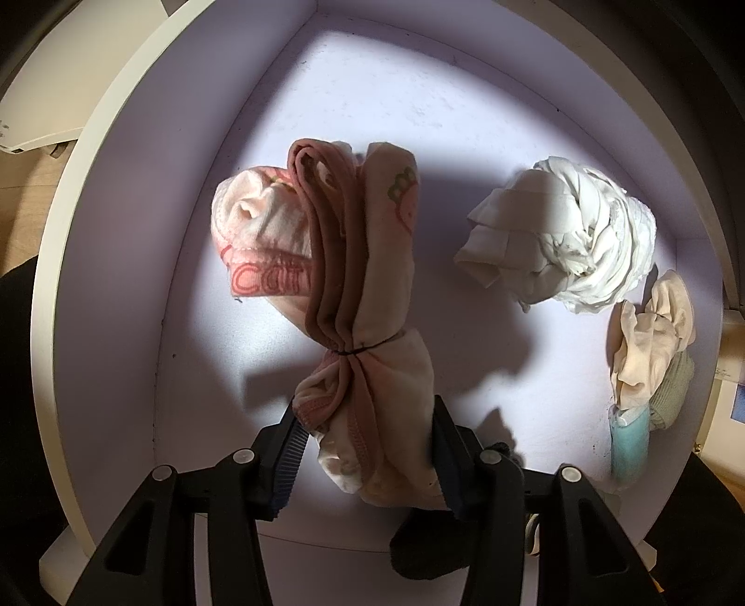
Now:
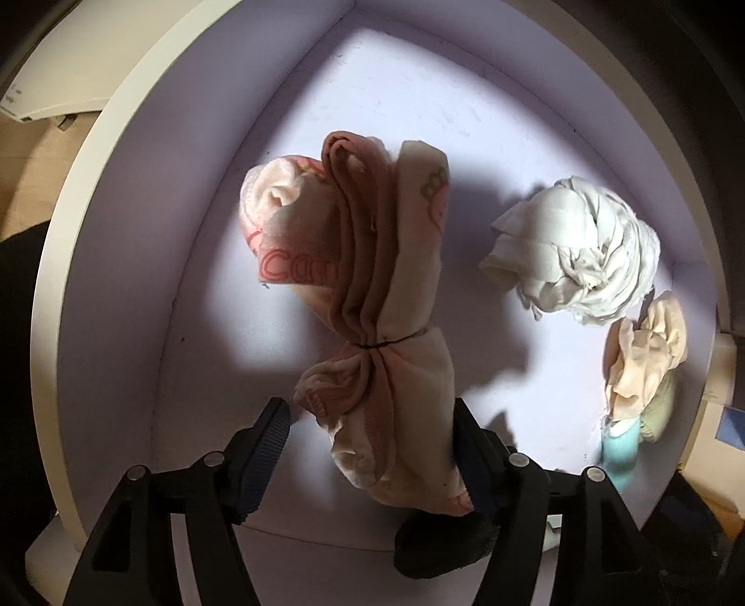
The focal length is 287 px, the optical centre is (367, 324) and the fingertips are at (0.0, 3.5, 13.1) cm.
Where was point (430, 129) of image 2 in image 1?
[400, 125]
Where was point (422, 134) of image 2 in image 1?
[390, 131]
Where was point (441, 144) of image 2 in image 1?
[411, 139]
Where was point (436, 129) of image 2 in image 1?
[406, 124]
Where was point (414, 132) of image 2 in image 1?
[383, 130]
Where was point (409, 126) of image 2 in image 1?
[377, 124]
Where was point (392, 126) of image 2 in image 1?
[360, 127]
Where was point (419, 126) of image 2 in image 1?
[388, 123]
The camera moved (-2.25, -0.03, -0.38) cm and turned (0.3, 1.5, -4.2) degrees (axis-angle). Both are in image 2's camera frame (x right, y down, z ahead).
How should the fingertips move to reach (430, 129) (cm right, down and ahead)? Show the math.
In image 1: (400, 125)
Lens distortion: too large to triangulate
Depth by eye: about 14.5 cm
Right of the camera: about 3.9 cm
Down from the camera: about -12.1 cm
From the fingertips = (right, down, depth) - fingertips = (3.9, -12.1, 14.5) - (0.0, 3.5, 13.1) = (3.9, -15.6, 1.4) cm
Between the fingers? no
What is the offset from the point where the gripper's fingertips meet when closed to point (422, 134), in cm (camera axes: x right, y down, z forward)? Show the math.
In image 1: (390, 131)
Lens distortion: too large to triangulate
Depth by eye: about 14.5 cm
Right of the camera: about 3.3 cm
Down from the camera: about -11.6 cm
From the fingertips = (right, down, depth) - fingertips = (3.3, -11.6, 14.5) - (0.0, 3.5, 13.1) = (3.3, -15.1, 1.4) cm
Between the fingers? no
